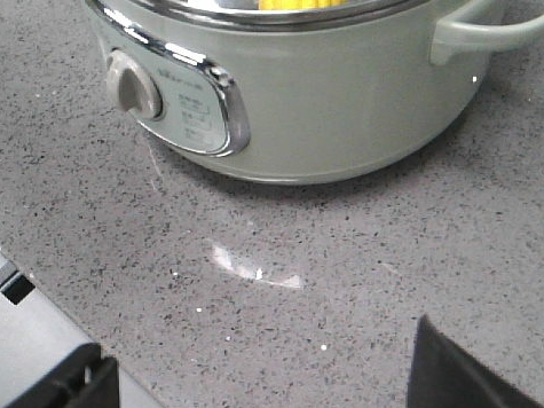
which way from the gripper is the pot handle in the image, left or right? Right
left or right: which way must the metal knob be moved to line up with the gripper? Right
